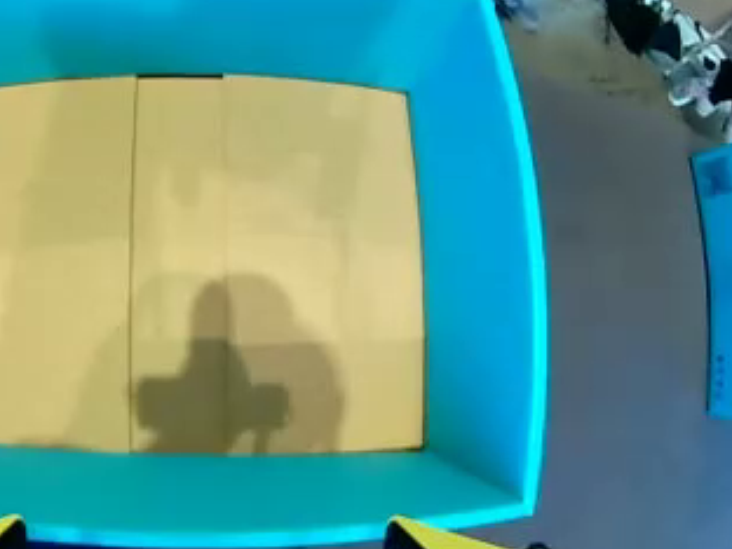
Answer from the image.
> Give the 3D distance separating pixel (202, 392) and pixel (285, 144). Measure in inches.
~7.4 inches
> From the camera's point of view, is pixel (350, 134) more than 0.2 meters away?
Yes
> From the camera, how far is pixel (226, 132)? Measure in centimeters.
~34.0 centimeters
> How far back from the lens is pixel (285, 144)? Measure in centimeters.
~35.2 centimeters
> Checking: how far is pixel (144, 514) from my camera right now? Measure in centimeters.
~19.1 centimeters
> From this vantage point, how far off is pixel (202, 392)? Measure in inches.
~12.3 inches
